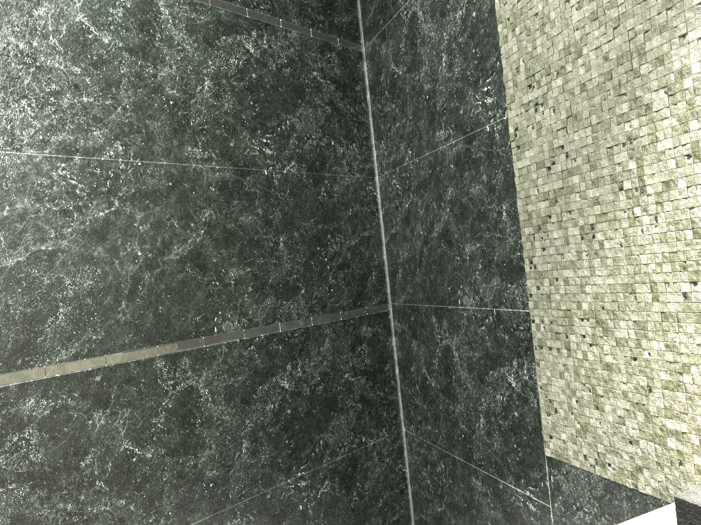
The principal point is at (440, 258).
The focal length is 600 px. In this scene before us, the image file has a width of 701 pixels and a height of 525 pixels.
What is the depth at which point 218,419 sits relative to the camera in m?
1.90

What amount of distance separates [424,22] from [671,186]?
1.22m

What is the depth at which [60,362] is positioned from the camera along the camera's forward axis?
1.56 meters

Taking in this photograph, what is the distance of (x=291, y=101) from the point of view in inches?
88.6

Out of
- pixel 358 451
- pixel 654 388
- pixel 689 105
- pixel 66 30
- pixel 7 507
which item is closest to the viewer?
pixel 689 105

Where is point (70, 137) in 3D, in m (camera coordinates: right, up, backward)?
(-1.00, 0.33, -1.62)

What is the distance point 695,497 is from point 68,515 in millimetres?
1661

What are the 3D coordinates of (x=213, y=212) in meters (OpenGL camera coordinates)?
(-0.74, 0.15, -1.95)

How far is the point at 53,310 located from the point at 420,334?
1.23 meters

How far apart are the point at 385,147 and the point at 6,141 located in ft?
4.33

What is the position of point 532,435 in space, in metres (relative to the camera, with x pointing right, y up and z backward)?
(0.26, -0.51, -1.72)

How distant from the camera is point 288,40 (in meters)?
2.26

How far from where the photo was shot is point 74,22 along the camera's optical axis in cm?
166

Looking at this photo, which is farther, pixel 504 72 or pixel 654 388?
pixel 504 72

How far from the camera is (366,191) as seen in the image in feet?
8.32

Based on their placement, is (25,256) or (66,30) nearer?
(25,256)

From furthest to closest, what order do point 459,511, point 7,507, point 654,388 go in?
point 459,511, point 7,507, point 654,388

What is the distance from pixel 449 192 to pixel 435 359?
2.12ft

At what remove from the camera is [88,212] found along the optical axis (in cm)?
164

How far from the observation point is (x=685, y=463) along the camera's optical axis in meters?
1.22

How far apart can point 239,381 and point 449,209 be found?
90 centimetres

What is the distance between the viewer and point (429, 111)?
6.89 feet

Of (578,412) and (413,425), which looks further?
(413,425)
